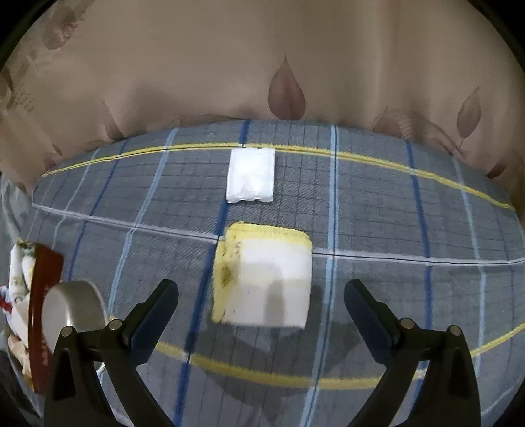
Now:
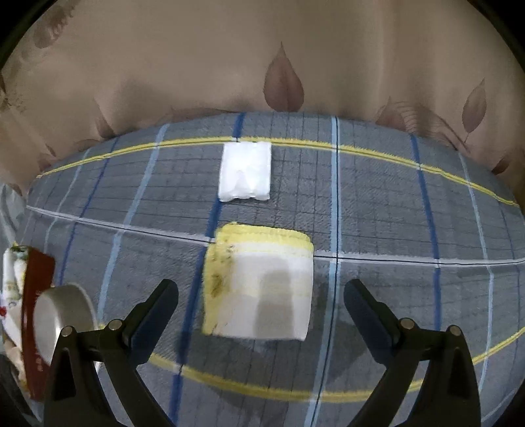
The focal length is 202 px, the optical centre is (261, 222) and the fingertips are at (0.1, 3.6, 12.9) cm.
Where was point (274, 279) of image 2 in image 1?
[277, 273]
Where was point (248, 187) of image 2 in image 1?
[254, 190]
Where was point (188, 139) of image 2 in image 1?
[197, 143]
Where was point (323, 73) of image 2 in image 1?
[324, 84]
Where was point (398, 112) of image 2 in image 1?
[394, 119]
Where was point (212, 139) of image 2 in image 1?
[220, 144]
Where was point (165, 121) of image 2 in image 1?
[173, 125]
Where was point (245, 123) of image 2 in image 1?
[250, 130]
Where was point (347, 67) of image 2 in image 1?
[346, 78]
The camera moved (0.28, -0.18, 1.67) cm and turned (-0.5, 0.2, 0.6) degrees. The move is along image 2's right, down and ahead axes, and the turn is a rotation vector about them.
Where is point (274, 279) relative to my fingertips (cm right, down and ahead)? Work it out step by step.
In image 1: (277, 273)
Lens distortion: small
Without the rotation = (277, 273) rotated by (0.5, -0.2, -0.6) degrees = (277, 271)
Disparity in y = 271 - 279 = -8 px, too small to triangulate
Depth ~ 12.0 cm
Right of the camera = (x - centre x) * depth / focal length = (274 - 261) * 12.0 / 202 = 0.8 cm
Down from the camera = (y - centre y) * depth / focal length = (279 - 222) * 12.0 / 202 = 3.4 cm
From the fingertips = (right, down, depth) - fingertips = (0.8, 3.4, 12.0) - (0.1, 3.6, 12.9) = (0.7, -0.2, -0.9) cm
Between the fingers? yes
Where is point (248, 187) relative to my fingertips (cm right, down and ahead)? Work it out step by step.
In image 1: (254, 190)
Lens distortion: small
Without the rotation = (254, 190) rotated by (0.5, -0.2, -0.6) degrees = (253, 188)
Disparity in x = 253 - 248 = 5 px, too small to triangulate
Depth ~ 16.4 cm
Right of the camera = (x - centre x) * depth / focal length = (248 - 261) * 16.4 / 202 = -1.1 cm
Down from the camera = (y - centre y) * depth / focal length = (187 - 222) * 16.4 / 202 = -2.8 cm
From the fingertips = (right, down, depth) - fingertips = (-1.1, -2.8, 16.4) - (0.1, 3.6, 12.9) = (-1.2, -6.4, 3.5) cm
Between the fingers? no
